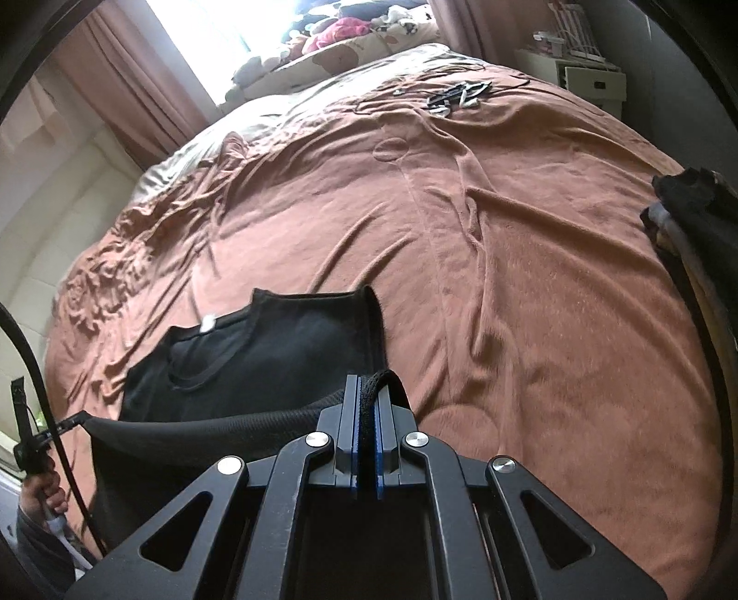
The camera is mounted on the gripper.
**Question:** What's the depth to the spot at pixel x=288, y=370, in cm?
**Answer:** 22.8

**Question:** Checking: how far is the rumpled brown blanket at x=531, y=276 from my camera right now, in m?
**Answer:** 0.193

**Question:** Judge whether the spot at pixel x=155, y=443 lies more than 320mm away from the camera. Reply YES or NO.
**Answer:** NO

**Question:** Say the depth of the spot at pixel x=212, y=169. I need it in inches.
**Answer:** 24.7

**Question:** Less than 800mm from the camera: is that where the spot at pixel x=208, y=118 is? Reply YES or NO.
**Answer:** NO

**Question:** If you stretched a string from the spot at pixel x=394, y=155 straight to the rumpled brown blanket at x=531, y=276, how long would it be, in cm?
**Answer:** 26.6

